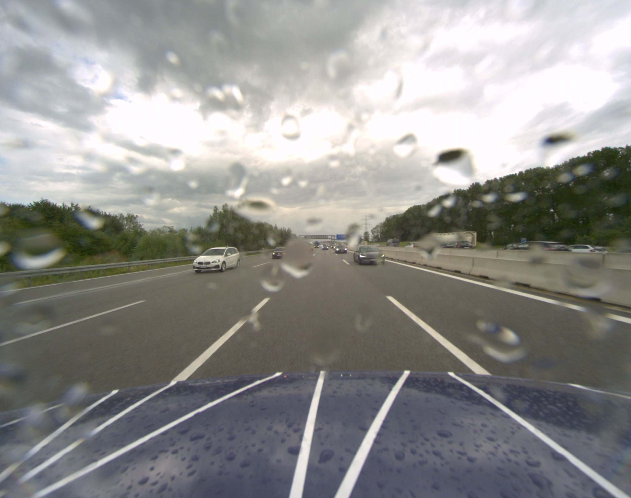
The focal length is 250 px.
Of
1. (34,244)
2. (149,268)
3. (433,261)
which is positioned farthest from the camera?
(34,244)

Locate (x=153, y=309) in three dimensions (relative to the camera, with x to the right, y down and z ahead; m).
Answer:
(-4.48, 1.67, 7.10)

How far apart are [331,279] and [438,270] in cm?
678

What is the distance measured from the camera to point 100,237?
1668 inches

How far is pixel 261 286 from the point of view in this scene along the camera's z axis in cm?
1029

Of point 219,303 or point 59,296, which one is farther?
point 59,296

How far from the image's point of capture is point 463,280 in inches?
414

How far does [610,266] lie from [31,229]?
61765mm

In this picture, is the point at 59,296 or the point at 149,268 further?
the point at 149,268

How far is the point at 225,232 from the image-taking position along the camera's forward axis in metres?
50.8

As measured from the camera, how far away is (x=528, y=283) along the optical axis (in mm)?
7775

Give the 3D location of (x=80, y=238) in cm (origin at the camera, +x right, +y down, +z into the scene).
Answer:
(-3665, -163, 4027)

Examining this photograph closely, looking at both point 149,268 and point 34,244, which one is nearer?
point 149,268

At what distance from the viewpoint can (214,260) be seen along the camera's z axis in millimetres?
15769

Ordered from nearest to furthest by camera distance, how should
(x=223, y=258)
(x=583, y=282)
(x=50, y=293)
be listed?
(x=583, y=282)
(x=50, y=293)
(x=223, y=258)

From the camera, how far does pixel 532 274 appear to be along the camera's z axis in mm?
7716

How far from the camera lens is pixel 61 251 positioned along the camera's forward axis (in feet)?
115

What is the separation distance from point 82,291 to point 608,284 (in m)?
17.3

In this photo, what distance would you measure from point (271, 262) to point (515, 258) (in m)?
19.3

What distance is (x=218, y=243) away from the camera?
4274 cm

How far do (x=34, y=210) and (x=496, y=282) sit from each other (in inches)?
2561

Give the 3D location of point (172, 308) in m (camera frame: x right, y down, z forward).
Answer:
(-4.03, 1.68, 7.24)

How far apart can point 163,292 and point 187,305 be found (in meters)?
3.26
